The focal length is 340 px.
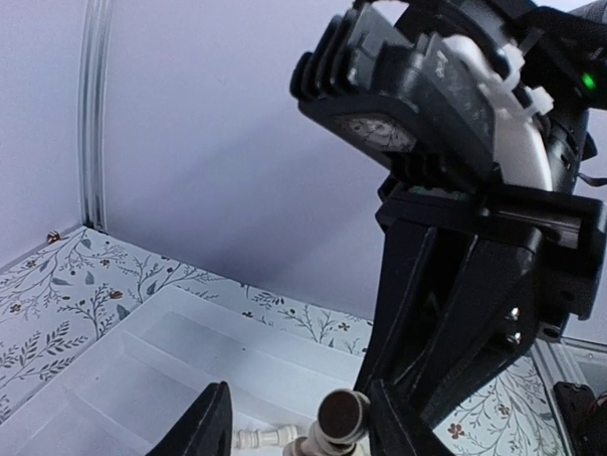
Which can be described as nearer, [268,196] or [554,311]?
[554,311]

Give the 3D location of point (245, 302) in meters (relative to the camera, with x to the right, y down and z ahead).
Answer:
(-0.070, 0.090, 0.404)

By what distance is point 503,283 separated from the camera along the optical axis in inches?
3.65

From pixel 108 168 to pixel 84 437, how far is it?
42.8 centimetres

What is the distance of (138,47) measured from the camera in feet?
1.353

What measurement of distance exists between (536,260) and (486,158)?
42mm

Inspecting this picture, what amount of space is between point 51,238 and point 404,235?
52.5 cm

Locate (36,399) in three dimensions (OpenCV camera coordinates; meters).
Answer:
(-0.199, 0.129, 0.180)

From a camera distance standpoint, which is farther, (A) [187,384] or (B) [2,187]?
(B) [2,187]

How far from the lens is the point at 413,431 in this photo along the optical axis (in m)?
0.066

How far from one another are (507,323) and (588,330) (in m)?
0.532

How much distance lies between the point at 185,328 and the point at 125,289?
10.2 centimetres

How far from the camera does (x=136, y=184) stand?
1.626 ft

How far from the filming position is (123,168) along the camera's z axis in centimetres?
49.1

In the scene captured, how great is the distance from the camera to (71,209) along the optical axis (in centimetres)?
48.4

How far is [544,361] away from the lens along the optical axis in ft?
1.237

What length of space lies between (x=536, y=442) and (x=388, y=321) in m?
0.320

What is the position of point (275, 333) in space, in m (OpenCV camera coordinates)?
(-0.027, 0.102, 0.321)

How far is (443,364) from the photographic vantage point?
9.8cm

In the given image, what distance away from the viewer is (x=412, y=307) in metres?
0.115

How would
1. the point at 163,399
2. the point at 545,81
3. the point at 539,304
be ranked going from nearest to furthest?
the point at 539,304 < the point at 545,81 < the point at 163,399

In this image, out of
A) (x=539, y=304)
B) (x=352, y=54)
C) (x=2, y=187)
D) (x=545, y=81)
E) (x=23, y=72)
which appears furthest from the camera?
(x=2, y=187)

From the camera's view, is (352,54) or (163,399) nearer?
(352,54)
